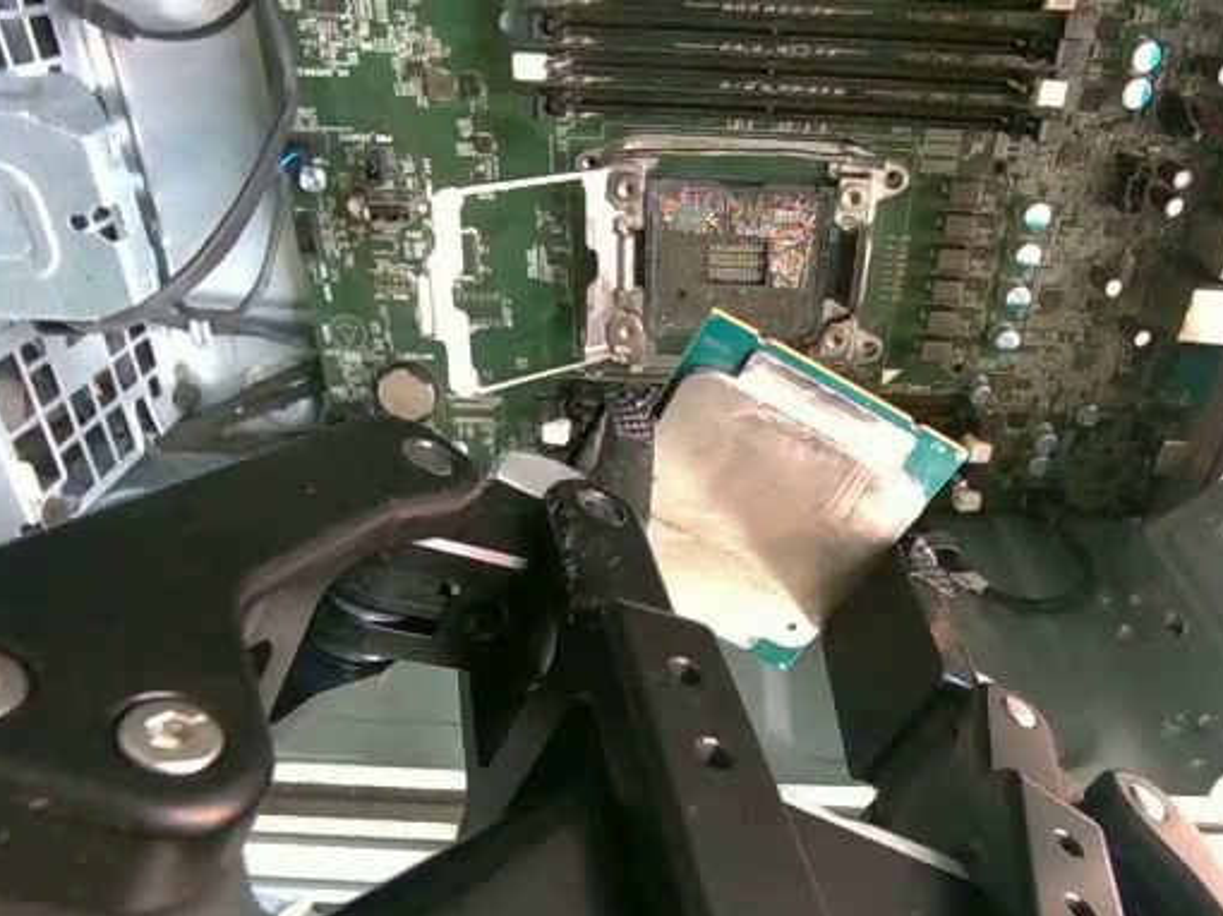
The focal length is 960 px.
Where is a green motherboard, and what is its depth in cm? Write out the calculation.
Position in the image: (936, 193)
Edge pixels: (305, 256), (1181, 256)
Apparent size = 1181 − 305 = 876 px
Actual size ≈ 28.4 cm
Distance = focal length × actual size ÷ apparent size = 960 × 28.4 ÷ 876 = 31.1 cm
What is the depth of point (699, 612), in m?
0.157
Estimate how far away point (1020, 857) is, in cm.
8.8
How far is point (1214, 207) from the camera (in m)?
0.285
